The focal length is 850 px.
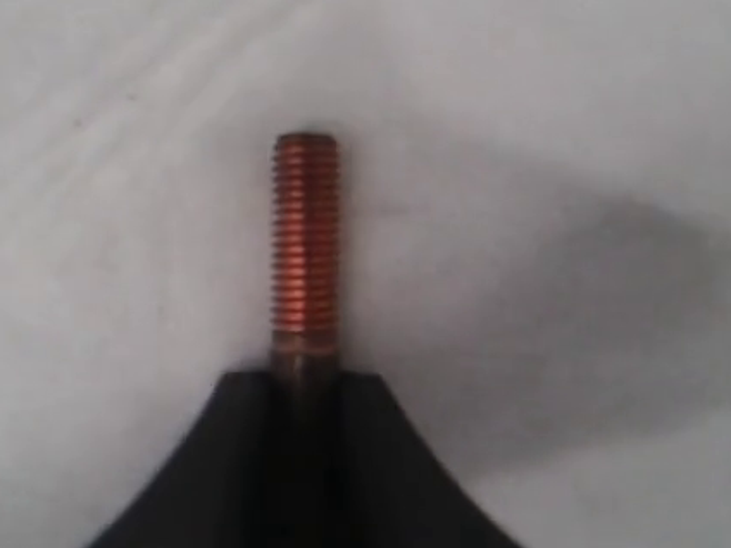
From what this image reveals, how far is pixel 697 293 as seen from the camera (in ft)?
0.40

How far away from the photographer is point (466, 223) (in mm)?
117

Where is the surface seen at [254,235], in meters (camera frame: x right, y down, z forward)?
(-0.015, -0.005, 0.114)

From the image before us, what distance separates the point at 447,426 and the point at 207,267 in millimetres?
40

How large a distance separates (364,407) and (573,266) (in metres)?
0.04

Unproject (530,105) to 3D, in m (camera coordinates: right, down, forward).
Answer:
(0.022, -0.023, 0.115)

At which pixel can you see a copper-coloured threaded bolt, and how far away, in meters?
(306, 230), 0.108 meters

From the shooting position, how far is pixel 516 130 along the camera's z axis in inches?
4.53

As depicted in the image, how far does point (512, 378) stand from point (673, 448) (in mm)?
25

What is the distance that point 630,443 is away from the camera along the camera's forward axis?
4.92 inches

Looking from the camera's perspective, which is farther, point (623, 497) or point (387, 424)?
point (623, 497)

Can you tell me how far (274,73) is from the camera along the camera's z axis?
4.33 inches

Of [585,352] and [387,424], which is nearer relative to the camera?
[387,424]

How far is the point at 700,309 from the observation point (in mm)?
122

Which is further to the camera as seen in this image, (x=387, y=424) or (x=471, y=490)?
(x=471, y=490)

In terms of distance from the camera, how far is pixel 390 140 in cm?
11.3

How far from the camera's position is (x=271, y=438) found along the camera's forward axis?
0.11m

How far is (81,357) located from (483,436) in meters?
0.06
